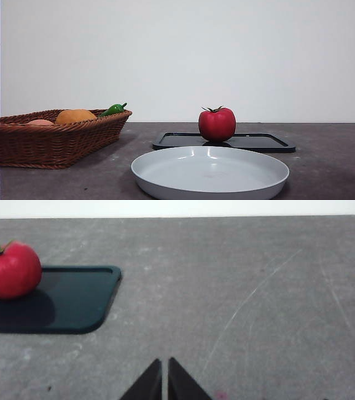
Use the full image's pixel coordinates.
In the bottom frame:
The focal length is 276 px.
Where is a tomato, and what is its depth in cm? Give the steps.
Position in the image: (6, 269)
Edges: (5, 244), (7, 298)
Span in pixels = sqrt((7 - 5)**2 + (298 - 244)**2) = 54 px
Actual span ~ 7.2 cm
Distance = focal length * actual span / span in pixels = 276 * 7.2 / 54 = 36.8 cm
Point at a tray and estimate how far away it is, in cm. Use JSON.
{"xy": [78, 301], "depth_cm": 37.3}
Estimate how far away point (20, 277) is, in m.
0.356
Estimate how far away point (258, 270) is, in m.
0.444
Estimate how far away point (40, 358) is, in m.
0.293
